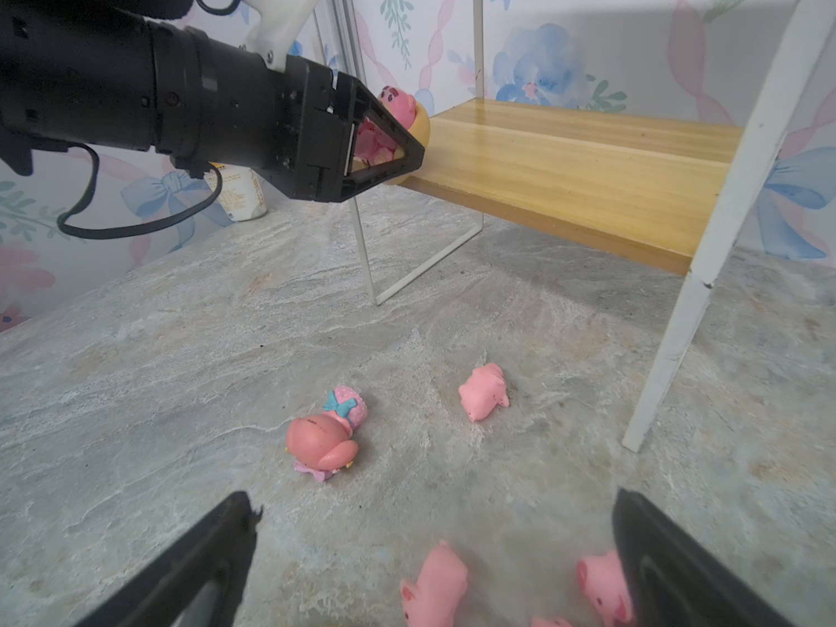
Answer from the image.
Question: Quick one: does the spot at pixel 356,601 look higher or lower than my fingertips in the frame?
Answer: The spot at pixel 356,601 is lower in the frame.

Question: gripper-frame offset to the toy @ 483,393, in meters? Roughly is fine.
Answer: Shift 0.03 m to the right, 0.11 m down and 0.17 m forward.

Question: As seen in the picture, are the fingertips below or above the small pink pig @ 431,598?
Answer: In the picture, the fingertips are above the small pink pig @ 431,598.

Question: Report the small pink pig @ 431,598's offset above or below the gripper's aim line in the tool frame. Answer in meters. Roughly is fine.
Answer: You'd move 0.13 m down.

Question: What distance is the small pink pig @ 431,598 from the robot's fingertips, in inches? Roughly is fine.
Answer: Approximately 6 in.

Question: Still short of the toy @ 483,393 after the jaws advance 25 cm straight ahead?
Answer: No.

